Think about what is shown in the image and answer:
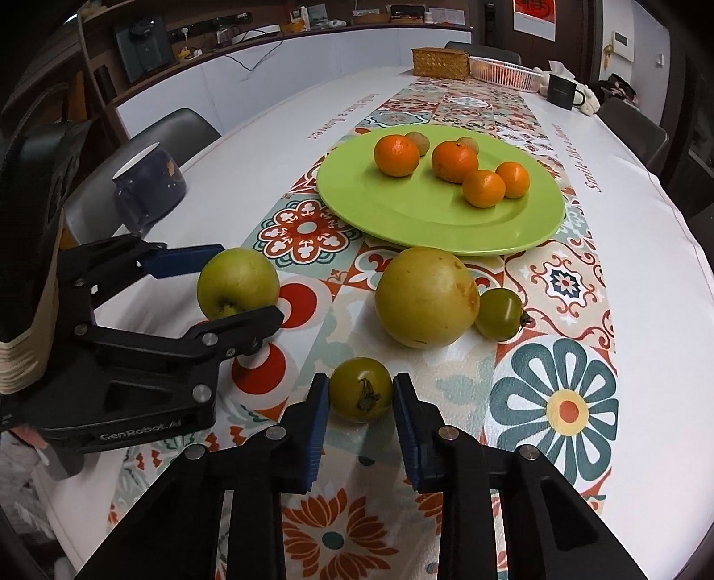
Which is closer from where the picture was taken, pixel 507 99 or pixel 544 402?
pixel 544 402

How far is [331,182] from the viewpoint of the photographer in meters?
0.209

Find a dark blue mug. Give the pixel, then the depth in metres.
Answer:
(150, 183), 0.227 metres

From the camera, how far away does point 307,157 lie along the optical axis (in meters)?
0.285

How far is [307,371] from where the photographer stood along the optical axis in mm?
142

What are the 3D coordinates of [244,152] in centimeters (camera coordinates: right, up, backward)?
(-17.3, 22.9, -33.6)

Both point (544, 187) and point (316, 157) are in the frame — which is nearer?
point (544, 187)

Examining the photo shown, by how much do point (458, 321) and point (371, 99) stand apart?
51.5 centimetres

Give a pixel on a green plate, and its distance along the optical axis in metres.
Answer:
(424, 219), 0.190 metres

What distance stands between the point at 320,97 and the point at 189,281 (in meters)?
0.549

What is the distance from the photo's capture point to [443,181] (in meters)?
0.217

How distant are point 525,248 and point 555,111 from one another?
2.108ft

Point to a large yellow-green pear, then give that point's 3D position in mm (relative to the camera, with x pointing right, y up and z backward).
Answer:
(426, 297), at (27, 4, -110)

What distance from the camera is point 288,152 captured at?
30.3 centimetres

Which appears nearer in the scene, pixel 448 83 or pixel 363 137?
pixel 363 137

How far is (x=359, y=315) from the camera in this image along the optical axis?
15.8 cm

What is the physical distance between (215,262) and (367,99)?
1.611ft

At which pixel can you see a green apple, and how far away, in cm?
(239, 283), 12.9 cm

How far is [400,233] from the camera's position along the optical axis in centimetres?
16.4

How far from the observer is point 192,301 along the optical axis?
18.1 centimetres

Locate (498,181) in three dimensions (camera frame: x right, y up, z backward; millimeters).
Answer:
(103, 94, -174)

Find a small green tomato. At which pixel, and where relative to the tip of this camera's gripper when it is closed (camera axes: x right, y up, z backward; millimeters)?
[360, 388], offset (-1, 2, 18)

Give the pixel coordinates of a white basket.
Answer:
[507,74]
